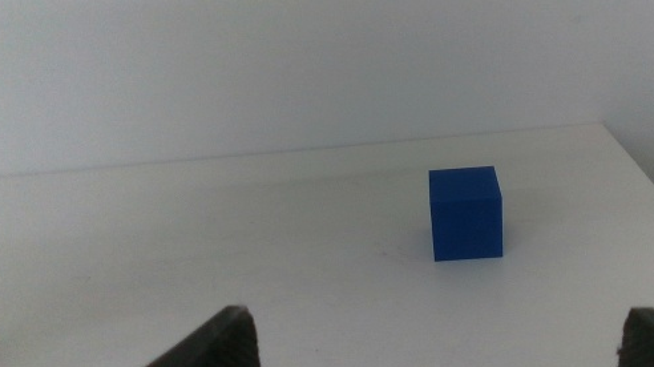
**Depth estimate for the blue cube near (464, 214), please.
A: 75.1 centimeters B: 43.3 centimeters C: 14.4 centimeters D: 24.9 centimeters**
B: 43.3 centimeters

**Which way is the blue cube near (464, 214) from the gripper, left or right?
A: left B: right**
B: right

